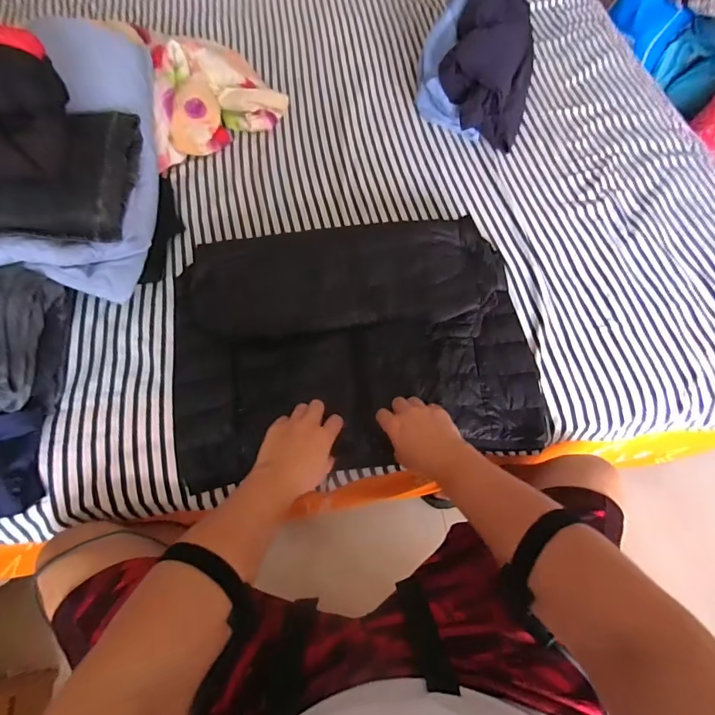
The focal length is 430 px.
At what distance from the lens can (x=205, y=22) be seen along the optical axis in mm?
1164

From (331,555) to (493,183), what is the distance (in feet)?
3.065

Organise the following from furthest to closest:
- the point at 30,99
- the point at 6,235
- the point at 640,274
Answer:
the point at 640,274 → the point at 6,235 → the point at 30,99

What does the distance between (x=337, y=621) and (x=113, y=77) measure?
3.195 feet

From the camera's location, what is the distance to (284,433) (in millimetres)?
532

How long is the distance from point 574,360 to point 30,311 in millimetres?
835

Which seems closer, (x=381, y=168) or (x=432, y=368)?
(x=432, y=368)

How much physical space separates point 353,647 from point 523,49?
1.166m

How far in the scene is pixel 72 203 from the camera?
0.632 m

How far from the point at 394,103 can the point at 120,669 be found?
1.097m

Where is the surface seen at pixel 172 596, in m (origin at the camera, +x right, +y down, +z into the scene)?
(-0.140, 0.181, 0.321)

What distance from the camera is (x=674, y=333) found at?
2.406 feet

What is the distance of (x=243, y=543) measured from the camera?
397 millimetres

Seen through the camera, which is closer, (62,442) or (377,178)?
(62,442)

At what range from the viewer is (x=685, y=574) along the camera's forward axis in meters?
1.160

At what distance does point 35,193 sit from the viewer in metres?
0.625

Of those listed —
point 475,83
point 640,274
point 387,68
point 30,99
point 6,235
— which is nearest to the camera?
point 30,99

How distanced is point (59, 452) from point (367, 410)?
0.450 meters

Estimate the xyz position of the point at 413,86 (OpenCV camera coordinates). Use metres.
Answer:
(0.131, -0.641, 1.034)

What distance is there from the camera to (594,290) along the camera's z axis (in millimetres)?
773

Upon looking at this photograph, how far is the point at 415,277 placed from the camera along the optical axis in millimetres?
714

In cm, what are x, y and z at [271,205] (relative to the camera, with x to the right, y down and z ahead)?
(-17.5, -30.6, 87.3)

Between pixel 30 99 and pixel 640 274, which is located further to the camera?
pixel 640 274
